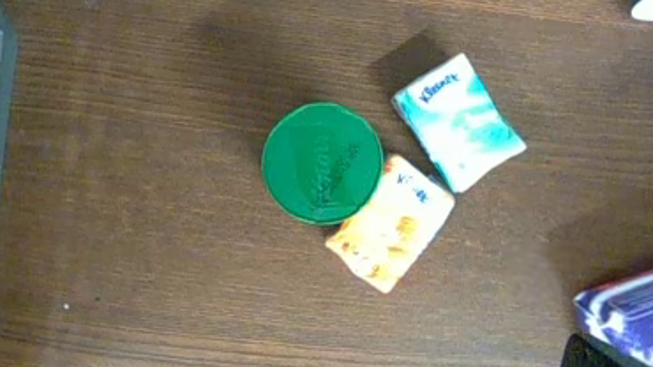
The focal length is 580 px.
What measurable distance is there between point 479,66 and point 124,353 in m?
0.313

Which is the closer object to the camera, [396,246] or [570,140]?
[396,246]

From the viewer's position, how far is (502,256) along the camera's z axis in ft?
1.311

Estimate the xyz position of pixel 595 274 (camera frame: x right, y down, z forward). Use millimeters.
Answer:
(181, 61, 402)

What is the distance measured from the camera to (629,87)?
403 mm

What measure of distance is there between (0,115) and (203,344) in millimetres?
208

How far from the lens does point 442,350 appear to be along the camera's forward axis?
1.306 ft

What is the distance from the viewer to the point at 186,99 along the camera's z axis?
389 mm

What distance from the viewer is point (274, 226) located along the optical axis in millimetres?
392

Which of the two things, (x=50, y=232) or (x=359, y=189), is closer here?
(x=359, y=189)

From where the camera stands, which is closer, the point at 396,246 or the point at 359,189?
the point at 359,189

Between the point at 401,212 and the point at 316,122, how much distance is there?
0.096 m

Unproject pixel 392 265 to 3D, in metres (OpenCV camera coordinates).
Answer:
(0.041, 0.052, 0.371)

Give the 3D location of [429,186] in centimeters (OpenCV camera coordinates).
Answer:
(6.5, 0.1, 37.3)

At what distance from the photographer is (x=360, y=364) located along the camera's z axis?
1.298 feet

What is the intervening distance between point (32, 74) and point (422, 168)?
279 millimetres

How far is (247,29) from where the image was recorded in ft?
1.281

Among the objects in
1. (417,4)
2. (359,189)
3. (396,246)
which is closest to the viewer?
(359,189)

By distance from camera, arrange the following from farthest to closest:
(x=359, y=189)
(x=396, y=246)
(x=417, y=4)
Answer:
1. (x=417, y=4)
2. (x=396, y=246)
3. (x=359, y=189)

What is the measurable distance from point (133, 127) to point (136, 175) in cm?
3.3

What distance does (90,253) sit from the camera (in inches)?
15.21

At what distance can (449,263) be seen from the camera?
0.398m

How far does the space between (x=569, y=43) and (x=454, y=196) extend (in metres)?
0.131
